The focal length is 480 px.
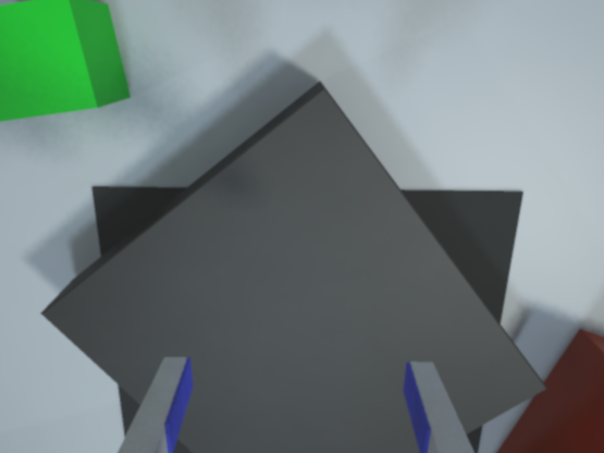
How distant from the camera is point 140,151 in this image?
0.251 meters

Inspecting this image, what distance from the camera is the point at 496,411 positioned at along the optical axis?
0.858 feet

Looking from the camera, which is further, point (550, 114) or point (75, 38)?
point (550, 114)

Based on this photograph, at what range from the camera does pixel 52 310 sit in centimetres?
23.7

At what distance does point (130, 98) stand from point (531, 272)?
0.239 meters

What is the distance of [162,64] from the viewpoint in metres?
0.236

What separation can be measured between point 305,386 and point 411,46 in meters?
0.180

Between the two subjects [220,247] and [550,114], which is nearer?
[220,247]

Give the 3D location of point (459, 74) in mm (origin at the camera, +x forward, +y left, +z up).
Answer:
(240, -78, 75)

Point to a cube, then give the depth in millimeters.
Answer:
[47, 56], 193 millimeters

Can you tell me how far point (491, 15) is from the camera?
23.1 cm

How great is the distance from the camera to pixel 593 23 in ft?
0.764

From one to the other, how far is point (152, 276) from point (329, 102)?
0.116 m

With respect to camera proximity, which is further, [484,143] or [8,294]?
[8,294]

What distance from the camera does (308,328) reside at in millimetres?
242

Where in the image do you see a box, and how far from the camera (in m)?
(295, 308), 0.238 m

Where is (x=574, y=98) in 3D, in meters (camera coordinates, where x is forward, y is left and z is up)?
(0.245, -0.137, 0.064)

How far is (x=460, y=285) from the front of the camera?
23.5 cm

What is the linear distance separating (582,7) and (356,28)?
4.24 inches
